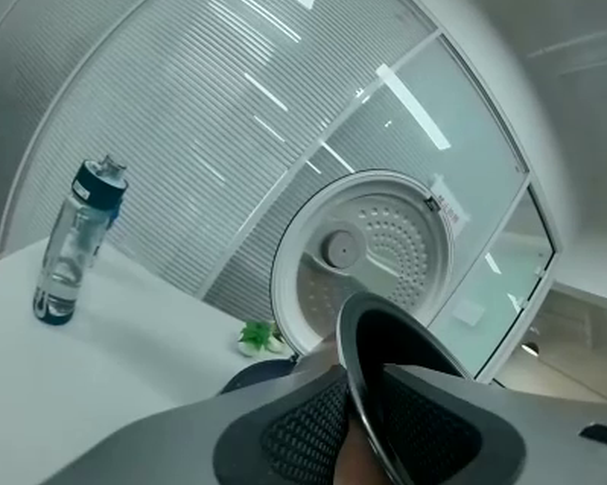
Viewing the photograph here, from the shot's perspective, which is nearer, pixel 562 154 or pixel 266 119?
pixel 266 119

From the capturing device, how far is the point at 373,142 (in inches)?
36.80

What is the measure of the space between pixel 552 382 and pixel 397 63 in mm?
5689

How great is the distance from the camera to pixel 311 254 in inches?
9.90

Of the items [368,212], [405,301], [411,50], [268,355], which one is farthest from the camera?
[411,50]

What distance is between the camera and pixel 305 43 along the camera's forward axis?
823mm

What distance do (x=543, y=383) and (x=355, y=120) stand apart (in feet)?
18.34

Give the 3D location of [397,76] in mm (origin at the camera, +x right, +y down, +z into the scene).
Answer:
(400, -793, 889)

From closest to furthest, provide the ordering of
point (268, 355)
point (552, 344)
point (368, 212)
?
point (368, 212), point (268, 355), point (552, 344)

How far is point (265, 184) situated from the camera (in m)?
0.92

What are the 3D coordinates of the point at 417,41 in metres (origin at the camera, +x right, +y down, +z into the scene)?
(0.512, -1.047, 0.864)

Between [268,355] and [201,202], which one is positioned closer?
[268,355]

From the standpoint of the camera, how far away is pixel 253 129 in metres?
0.87

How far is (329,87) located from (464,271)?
3.972ft

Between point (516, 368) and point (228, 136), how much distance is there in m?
5.84

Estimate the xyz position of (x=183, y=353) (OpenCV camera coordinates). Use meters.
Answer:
(-0.249, 0.215, 0.430)

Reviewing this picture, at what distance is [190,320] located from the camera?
0.55m

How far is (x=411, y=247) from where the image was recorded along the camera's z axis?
29.0cm

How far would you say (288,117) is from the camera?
34.56 inches

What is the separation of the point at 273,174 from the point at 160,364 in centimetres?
73.9

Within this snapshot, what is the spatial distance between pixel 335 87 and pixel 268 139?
36.0 centimetres

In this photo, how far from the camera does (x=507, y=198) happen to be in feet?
3.53
